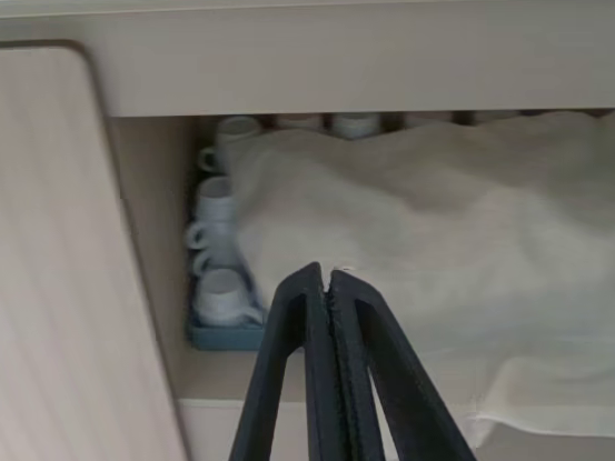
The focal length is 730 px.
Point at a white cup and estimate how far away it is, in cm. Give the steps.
Location: (225, 307)
Edge pixels: (229, 269), (229, 326)
Size in pixels = 326 − 269 = 57 px
Physical size ≈ 7.2 cm
Depth = focal length × physical size ÷ size in pixels = 730 × 7.2 ÷ 57 = 92.2 cm
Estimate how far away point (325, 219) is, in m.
0.86
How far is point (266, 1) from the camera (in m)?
0.54
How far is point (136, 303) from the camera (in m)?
0.77
